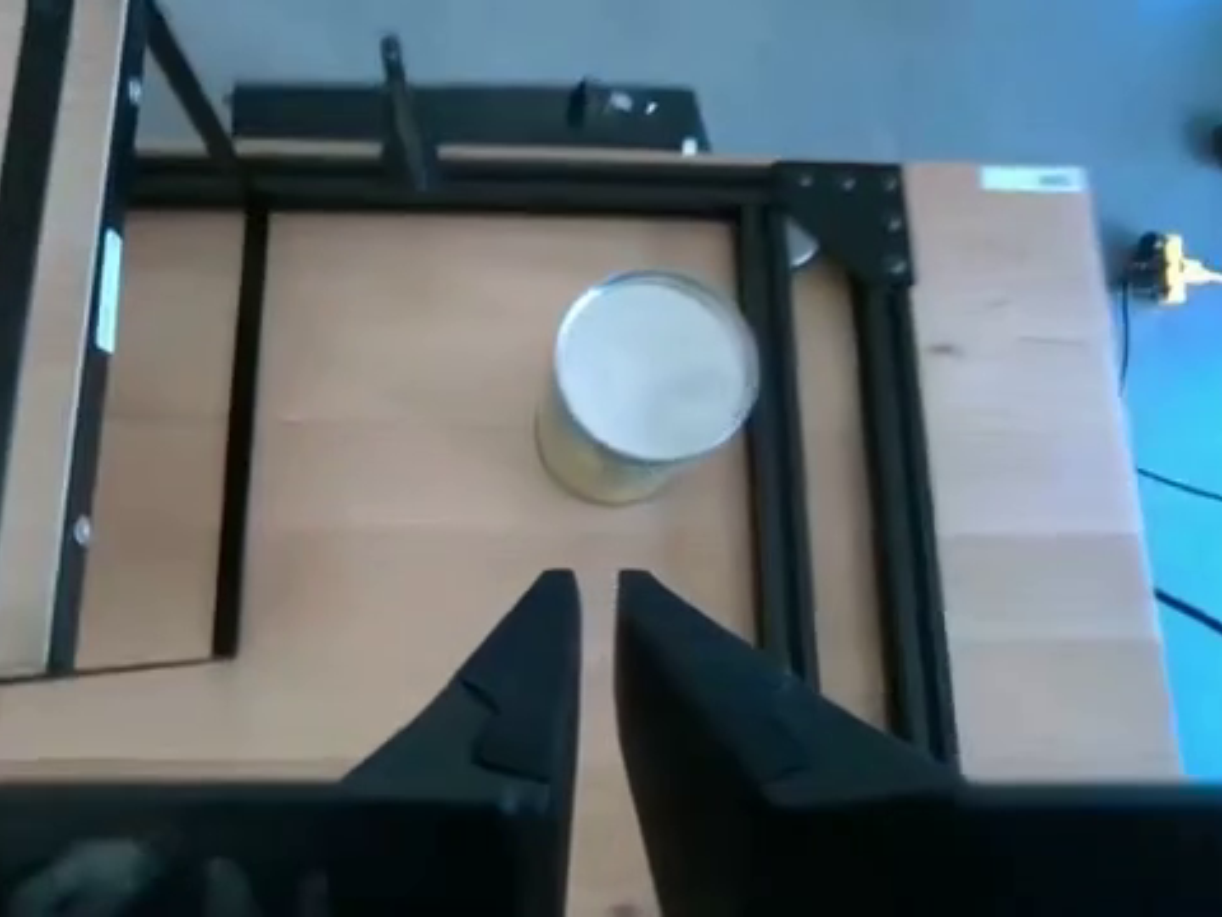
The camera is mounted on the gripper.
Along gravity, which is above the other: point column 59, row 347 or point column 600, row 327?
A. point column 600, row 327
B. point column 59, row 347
B
